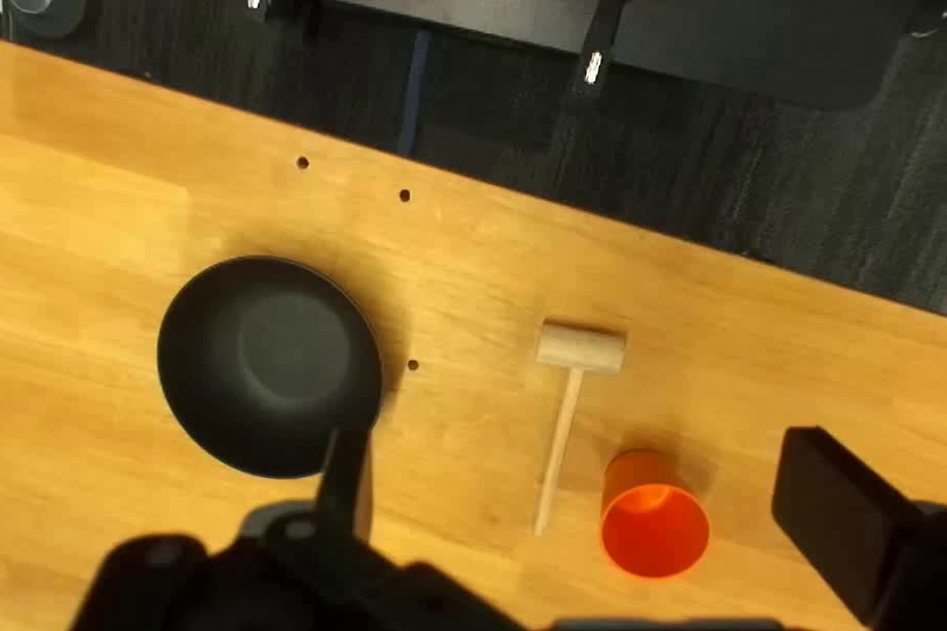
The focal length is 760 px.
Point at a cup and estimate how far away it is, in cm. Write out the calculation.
Pixel: (653, 515)
Endpoints: (655, 451), (655, 578)
Size in pixels = 578 − 451 = 127 px
Actual size ≈ 9.6 cm
Distance from the camera = focal length × actual size ÷ size in pixels = 760 × 9.6 ÷ 127 = 57.4 cm
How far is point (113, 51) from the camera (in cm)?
146.5
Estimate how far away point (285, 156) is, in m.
0.572
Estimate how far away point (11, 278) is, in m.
0.634
